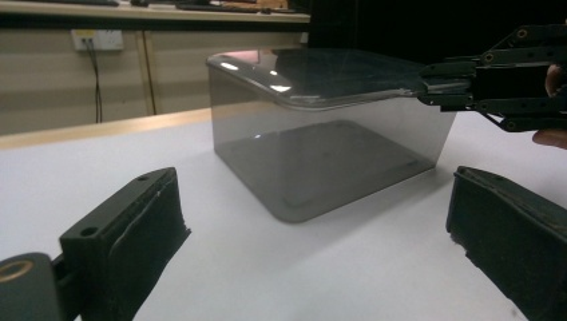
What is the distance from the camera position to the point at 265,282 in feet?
0.617

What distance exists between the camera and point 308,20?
1.367 meters

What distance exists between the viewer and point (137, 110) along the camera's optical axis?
138.2 centimetres

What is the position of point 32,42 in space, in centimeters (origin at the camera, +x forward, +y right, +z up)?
(104.9, -91.4, 43.2)

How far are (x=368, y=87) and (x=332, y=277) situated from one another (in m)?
0.144

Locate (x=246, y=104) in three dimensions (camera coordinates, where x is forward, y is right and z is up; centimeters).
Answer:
(23.8, -3.0, 4.6)

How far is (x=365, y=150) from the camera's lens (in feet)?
0.785

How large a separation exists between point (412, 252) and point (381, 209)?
0.167ft

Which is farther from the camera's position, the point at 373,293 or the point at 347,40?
the point at 347,40

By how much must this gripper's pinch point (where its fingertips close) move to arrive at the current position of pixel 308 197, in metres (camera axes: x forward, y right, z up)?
(0.113, 0.009, -0.021)

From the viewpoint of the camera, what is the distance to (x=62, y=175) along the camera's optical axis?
0.889 feet

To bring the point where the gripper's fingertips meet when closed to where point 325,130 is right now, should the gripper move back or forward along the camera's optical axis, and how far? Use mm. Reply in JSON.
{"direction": "forward", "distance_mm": 87}

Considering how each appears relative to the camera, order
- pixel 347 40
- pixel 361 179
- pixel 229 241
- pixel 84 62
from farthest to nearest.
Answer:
pixel 347 40 → pixel 84 62 → pixel 361 179 → pixel 229 241

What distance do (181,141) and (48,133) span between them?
200mm

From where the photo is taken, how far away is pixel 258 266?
199mm

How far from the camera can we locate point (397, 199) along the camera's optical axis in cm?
27.9

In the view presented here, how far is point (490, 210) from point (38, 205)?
300 millimetres

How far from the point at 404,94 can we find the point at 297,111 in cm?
10.1

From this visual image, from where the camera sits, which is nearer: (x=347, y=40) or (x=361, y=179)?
(x=361, y=179)

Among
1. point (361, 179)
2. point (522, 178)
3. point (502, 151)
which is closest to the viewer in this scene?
point (361, 179)

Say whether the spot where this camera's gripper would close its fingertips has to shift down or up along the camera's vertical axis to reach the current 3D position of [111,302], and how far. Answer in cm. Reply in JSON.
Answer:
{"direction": "down", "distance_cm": 2.2}

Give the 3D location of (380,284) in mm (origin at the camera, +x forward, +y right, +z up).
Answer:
(194, 65, -83)

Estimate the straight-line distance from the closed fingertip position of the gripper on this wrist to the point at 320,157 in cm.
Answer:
10.0

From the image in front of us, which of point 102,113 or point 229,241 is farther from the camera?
point 102,113

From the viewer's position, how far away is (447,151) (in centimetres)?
38.2

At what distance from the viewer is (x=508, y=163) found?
1.201ft

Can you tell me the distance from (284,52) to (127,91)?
123.4cm
